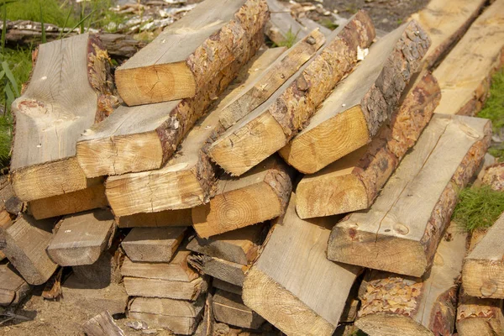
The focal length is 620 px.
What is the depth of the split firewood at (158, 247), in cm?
356.8
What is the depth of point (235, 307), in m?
3.801
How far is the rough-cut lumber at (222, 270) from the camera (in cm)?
349.0
